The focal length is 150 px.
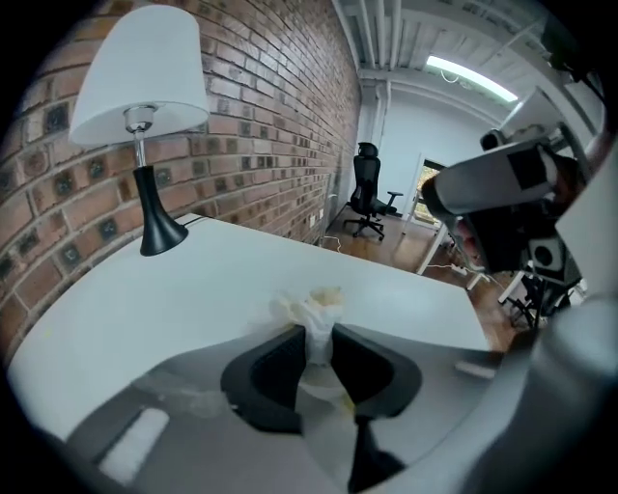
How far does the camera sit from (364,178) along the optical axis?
1.600m

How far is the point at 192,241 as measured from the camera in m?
0.208

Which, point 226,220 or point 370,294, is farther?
point 226,220

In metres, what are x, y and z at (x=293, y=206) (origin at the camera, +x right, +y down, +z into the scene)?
(-0.130, -0.275, 0.867)

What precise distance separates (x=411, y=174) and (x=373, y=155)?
154.1cm

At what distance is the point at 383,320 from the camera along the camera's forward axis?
0.417ft

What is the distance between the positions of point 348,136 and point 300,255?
2.213 metres

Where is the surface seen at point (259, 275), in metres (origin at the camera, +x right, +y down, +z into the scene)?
(-0.064, 0.028, 0.164)

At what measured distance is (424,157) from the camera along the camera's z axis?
2.042 m

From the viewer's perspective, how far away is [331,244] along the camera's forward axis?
173.8 centimetres

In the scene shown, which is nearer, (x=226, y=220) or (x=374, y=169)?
(x=226, y=220)

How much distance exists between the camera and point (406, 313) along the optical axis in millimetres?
135

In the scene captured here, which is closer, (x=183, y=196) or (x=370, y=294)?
(x=370, y=294)

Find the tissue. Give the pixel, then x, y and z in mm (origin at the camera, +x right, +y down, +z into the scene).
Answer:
(316,312), at (1, 45, 104)

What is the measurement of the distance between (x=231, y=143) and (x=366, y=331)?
0.562 metres

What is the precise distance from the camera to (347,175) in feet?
7.336

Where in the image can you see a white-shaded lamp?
(143, 105)

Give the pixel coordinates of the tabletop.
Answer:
[174, 299]

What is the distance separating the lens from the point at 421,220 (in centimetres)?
267.7

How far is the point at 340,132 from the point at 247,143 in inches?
54.60
